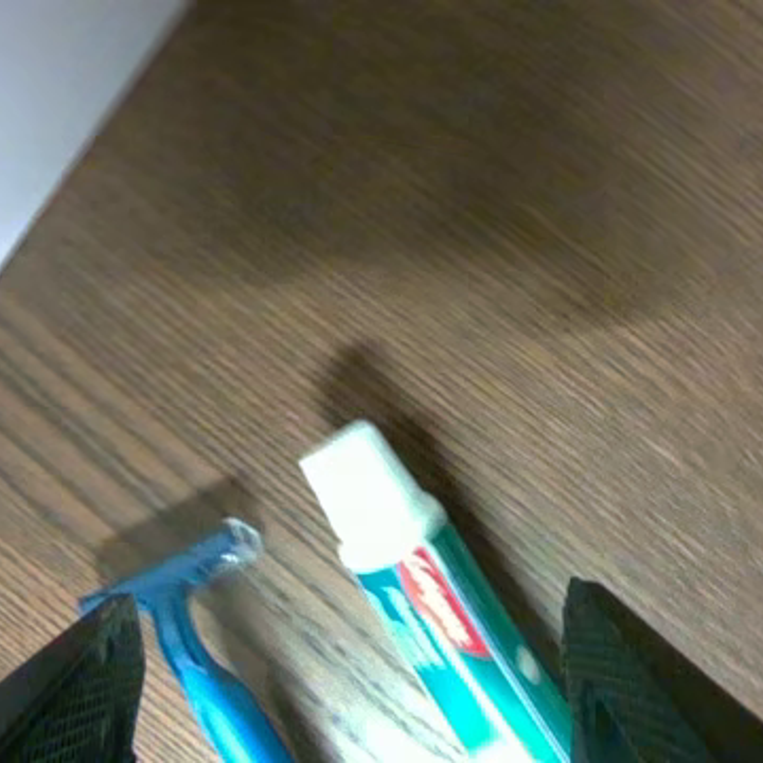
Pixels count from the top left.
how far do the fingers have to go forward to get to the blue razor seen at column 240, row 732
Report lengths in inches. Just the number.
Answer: 1.1
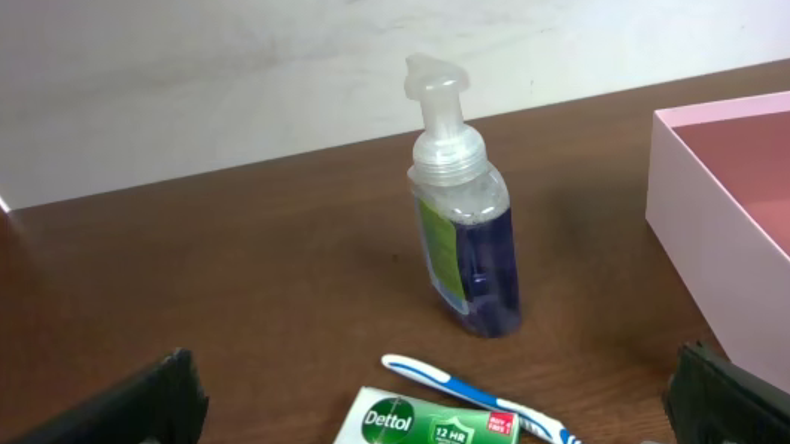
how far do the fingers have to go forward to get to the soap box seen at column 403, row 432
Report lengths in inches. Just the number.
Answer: 3.6
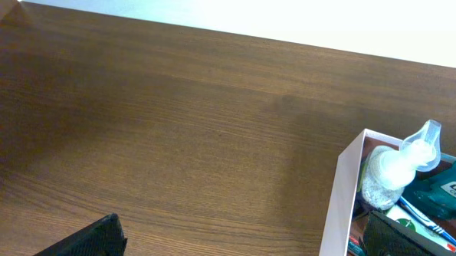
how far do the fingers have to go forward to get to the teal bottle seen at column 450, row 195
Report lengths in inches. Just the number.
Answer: 7.3
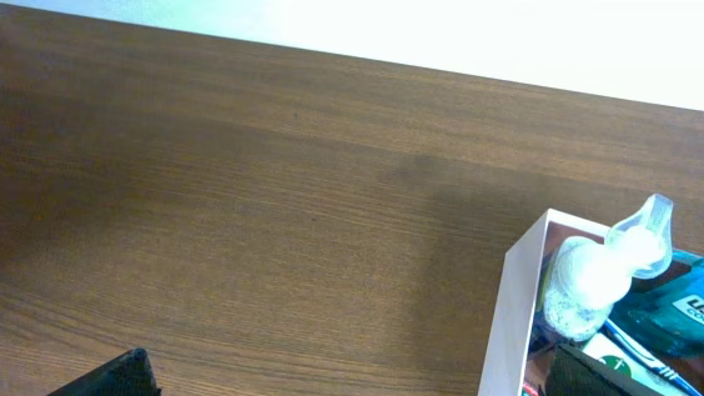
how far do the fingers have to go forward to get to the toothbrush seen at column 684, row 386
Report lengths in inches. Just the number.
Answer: 6.5
